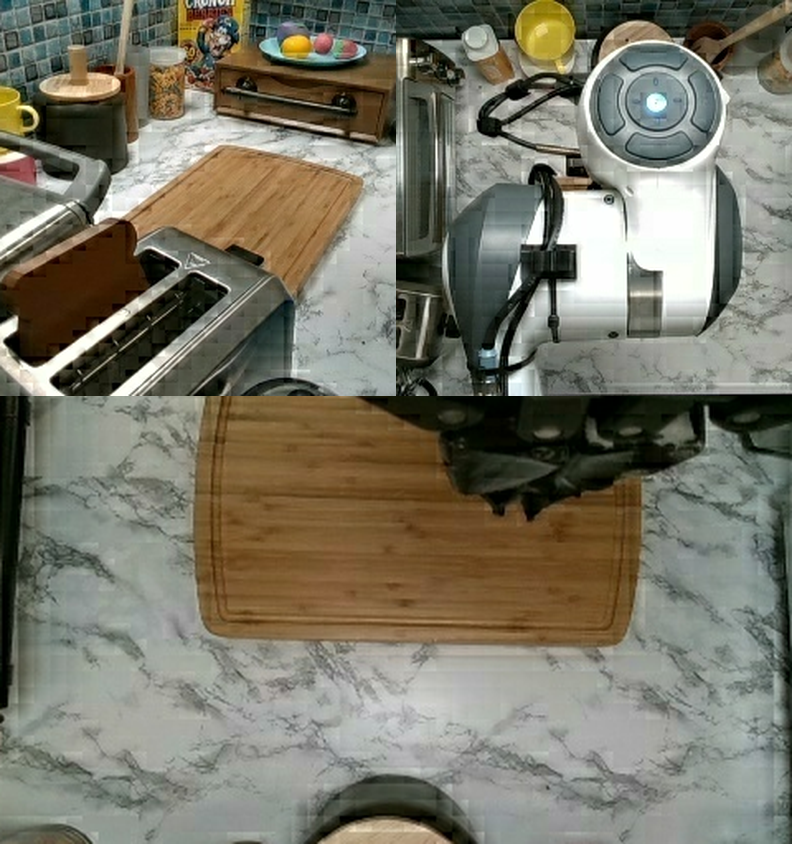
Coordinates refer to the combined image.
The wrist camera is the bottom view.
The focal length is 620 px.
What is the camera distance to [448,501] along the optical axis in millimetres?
590

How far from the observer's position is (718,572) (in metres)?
0.603

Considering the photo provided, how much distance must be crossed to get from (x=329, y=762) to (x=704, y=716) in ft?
1.188

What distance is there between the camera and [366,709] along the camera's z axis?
0.589 m

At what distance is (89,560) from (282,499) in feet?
0.641

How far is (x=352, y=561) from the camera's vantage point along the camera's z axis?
584mm

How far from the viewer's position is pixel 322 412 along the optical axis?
1.965ft

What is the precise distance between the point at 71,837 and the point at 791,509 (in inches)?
28.45

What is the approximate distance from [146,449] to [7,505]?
139 millimetres

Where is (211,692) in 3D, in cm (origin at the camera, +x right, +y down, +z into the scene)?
(-17.4, 6.8, 59.0)

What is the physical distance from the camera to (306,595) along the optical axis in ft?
1.904

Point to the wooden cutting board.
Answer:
(373, 533)

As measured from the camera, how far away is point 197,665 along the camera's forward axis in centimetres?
59.3

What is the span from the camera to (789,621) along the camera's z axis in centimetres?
60.1

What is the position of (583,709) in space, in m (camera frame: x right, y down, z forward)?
(0.180, 0.087, 0.592)
